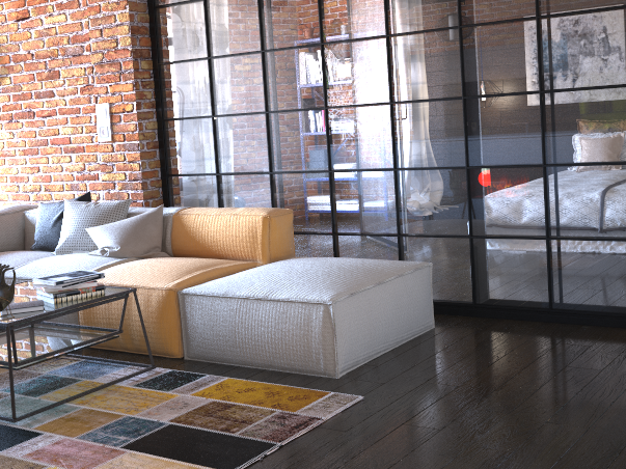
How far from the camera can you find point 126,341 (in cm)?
467

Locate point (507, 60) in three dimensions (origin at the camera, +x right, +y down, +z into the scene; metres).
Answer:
(1.00, -0.90, 4.81)

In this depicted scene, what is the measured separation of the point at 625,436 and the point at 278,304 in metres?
1.57

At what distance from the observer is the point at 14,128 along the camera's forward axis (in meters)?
6.62

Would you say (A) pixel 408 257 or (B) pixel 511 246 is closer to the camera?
(B) pixel 511 246

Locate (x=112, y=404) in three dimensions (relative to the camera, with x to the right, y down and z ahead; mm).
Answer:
(-838, 709, 3834)

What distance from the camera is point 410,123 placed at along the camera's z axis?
5.15 meters

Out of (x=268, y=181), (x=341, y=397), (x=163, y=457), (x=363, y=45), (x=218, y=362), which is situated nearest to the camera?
(x=163, y=457)

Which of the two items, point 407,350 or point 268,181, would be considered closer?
point 407,350

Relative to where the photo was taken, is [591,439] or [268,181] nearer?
[591,439]

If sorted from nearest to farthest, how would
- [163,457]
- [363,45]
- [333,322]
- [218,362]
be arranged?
[163,457] < [333,322] < [218,362] < [363,45]

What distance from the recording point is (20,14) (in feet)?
21.1

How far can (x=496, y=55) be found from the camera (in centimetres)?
484

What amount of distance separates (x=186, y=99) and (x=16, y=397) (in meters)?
2.60

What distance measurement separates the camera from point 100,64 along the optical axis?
19.9 feet

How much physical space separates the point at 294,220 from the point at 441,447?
2.64 m

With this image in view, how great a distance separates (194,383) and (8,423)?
2.70ft

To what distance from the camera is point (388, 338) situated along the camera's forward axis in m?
4.45

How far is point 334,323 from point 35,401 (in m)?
1.33

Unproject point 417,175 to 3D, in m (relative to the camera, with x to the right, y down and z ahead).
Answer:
(0.58, -0.33, 5.18)

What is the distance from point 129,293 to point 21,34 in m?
3.06

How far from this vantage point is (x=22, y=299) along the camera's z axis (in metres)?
4.14

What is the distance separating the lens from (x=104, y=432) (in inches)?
137
